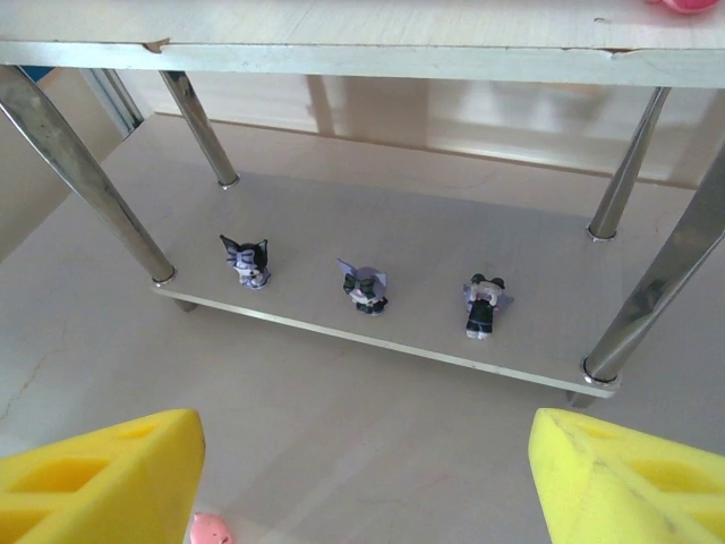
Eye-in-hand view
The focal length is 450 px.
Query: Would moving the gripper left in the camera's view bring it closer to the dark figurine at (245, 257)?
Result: Yes
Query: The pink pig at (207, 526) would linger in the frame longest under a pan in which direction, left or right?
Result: Left
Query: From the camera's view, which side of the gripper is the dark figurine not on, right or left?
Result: Right
